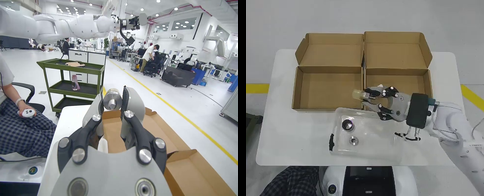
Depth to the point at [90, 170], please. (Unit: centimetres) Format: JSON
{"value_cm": 5}
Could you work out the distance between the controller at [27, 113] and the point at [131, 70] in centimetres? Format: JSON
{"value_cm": 425}
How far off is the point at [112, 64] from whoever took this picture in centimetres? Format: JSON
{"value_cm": 473}
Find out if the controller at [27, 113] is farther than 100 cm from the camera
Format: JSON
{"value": false}
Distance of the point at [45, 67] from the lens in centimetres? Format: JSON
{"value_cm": 92}
